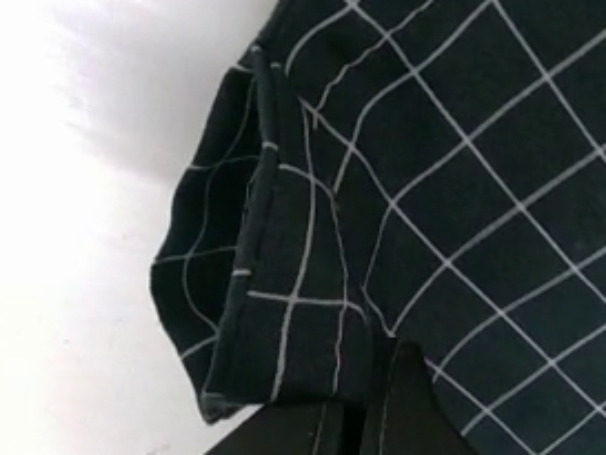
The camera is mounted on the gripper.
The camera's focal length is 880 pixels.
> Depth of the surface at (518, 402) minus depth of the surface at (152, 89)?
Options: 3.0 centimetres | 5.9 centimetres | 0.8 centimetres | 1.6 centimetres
3.0 centimetres
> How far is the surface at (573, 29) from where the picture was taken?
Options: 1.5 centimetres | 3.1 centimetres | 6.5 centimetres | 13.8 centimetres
13.8 centimetres
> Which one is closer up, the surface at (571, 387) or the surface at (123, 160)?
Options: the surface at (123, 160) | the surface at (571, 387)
the surface at (123, 160)
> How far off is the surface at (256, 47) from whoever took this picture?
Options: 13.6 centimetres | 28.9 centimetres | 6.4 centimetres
13.6 centimetres
